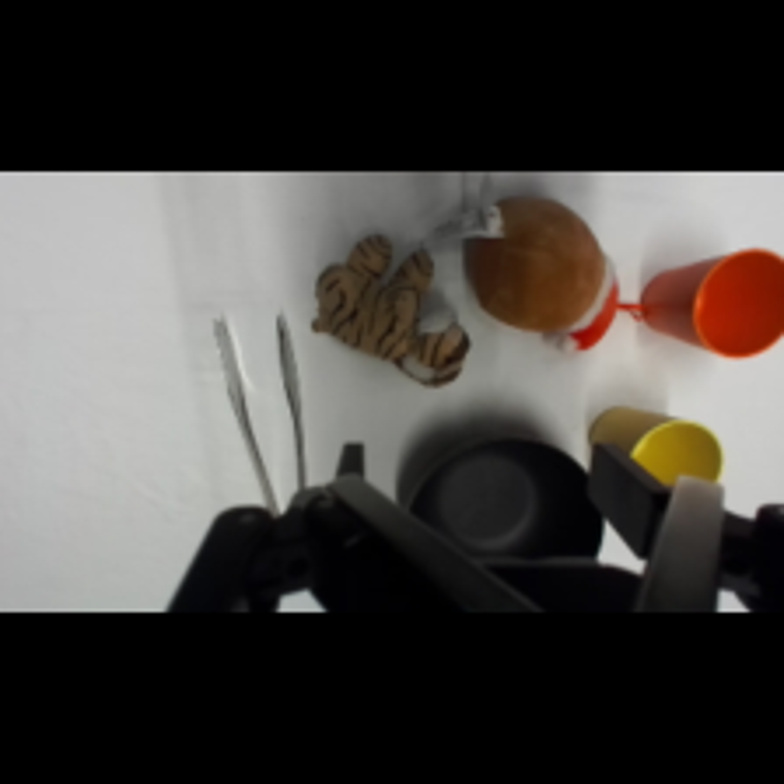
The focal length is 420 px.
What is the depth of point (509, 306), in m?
0.322
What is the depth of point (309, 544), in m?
0.103
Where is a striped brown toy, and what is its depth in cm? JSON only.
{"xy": [372, 316], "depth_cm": 32.1}
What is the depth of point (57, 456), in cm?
39.5
